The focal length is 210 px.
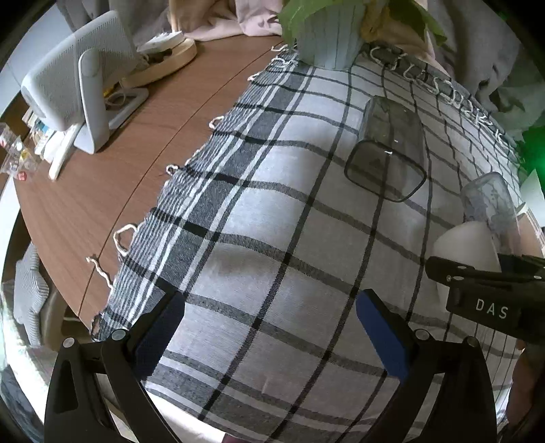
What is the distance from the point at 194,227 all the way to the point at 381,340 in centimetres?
15.4

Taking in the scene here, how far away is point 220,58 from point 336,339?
44.9 cm

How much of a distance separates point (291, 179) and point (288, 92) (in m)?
0.138

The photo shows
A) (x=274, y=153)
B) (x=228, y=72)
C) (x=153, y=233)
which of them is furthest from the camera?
(x=228, y=72)

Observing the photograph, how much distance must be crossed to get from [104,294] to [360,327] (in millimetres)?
234

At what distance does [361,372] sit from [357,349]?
2.2 cm

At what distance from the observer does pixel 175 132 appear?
0.693 ft

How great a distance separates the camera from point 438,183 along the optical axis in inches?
7.17

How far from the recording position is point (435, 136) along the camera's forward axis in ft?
0.688

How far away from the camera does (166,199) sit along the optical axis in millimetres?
176

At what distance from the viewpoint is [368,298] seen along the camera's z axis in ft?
0.303

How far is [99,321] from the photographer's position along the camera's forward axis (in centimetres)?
14.1

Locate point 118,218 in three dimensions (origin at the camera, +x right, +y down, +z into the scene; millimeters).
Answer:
(-159, -14, 178)

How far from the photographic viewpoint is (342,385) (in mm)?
124

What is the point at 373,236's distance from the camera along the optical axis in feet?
0.536

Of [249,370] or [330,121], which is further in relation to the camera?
[330,121]

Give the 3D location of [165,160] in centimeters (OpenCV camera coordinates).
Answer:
(-11.3, -7.7, 19.7)

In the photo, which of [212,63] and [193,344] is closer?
[193,344]

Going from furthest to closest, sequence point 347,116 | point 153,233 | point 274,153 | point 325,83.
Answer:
point 325,83 → point 347,116 → point 274,153 → point 153,233

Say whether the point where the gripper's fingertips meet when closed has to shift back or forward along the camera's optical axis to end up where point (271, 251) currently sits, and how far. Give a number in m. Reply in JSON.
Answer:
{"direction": "forward", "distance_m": 0.030}

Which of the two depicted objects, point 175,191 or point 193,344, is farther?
point 175,191

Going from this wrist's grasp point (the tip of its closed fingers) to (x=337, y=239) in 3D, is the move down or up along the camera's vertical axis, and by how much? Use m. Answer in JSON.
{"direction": "up", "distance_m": 0.029}

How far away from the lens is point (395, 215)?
16.9 centimetres

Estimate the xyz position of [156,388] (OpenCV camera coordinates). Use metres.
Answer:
(-0.096, 0.134, 0.121)

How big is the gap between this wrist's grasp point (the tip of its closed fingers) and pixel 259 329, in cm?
3.8

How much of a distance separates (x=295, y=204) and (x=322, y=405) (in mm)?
169

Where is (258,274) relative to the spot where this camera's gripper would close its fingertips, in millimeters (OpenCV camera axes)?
(-8, -3, 24)
